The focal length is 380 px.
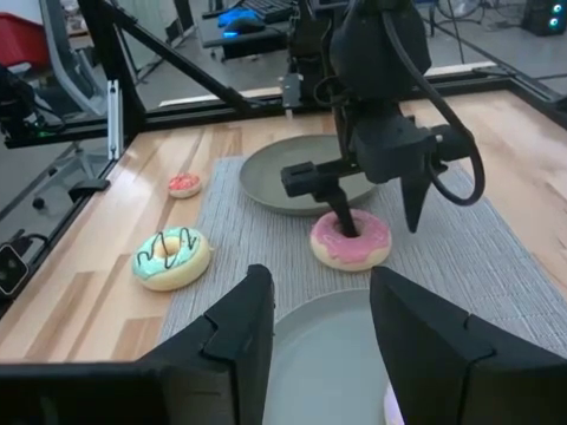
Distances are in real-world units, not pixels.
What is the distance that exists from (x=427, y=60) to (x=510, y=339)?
0.249 metres

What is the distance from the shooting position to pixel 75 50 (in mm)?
2003

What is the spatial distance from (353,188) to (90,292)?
33.1 cm

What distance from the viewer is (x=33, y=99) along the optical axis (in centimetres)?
76.5

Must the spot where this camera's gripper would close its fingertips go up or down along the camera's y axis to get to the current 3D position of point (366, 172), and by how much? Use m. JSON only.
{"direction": "up", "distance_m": 0.052}

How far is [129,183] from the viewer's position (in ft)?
1.965

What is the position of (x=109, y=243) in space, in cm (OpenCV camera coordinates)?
(-21.6, 3.9, 47.5)

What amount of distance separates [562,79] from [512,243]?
335.7 cm

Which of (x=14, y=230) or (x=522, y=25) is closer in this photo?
(x=14, y=230)

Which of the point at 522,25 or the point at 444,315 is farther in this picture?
the point at 522,25

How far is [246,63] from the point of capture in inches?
43.38

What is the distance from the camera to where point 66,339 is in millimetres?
362

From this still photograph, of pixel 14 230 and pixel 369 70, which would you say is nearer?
pixel 369 70

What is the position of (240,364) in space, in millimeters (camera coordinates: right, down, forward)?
(-7, 25, 63)

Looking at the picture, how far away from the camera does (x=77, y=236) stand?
499 mm

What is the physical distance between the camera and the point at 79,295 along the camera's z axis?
40.7 cm

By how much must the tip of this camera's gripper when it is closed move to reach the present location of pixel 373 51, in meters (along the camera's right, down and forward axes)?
(0.051, -0.130, 0.155)

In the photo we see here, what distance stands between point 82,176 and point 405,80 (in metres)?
2.612

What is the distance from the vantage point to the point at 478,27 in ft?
13.625

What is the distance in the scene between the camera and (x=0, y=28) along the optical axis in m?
1.691

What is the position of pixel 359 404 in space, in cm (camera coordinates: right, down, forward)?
(5.5, 13.8, 27.3)

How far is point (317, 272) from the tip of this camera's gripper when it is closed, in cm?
28.7

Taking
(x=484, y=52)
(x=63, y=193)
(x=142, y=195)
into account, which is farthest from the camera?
(x=484, y=52)

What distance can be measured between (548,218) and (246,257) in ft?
1.093

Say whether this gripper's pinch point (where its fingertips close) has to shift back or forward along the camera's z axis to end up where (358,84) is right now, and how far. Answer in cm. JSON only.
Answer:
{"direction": "forward", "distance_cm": 16.5}

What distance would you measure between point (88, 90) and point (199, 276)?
2072 millimetres

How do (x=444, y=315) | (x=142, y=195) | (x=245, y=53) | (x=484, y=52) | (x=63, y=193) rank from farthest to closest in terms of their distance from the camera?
(x=484, y=52) > (x=63, y=193) > (x=245, y=53) > (x=142, y=195) > (x=444, y=315)
